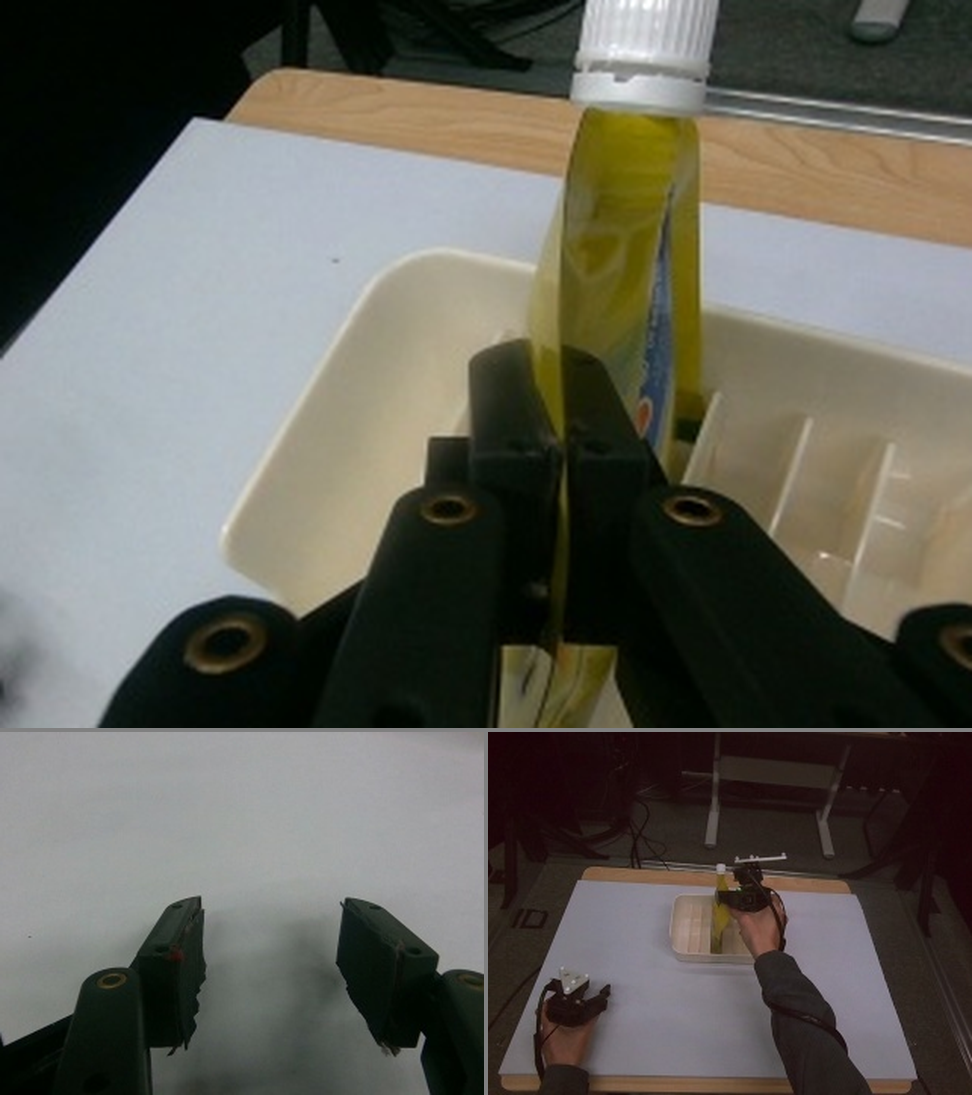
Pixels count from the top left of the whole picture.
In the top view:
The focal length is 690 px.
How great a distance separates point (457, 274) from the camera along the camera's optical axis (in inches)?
9.57

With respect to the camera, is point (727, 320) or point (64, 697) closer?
point (727, 320)

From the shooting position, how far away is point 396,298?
249 millimetres

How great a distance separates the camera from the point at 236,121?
49.7cm

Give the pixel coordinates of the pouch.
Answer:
(621,277)

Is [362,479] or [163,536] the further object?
[163,536]

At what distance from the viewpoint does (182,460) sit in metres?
0.339

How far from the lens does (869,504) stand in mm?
205

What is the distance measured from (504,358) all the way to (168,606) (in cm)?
25.8

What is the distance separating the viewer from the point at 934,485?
21.1 cm

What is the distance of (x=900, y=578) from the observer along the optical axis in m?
0.231

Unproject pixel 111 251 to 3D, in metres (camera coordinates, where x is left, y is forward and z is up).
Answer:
(0.240, 0.433, 0.072)

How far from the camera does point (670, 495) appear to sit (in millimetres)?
76

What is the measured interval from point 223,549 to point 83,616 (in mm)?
159

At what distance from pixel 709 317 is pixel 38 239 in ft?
3.513

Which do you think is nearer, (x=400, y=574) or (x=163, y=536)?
(x=400, y=574)

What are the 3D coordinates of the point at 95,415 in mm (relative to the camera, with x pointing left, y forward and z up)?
(213, 367, -29)

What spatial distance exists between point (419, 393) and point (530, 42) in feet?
4.516
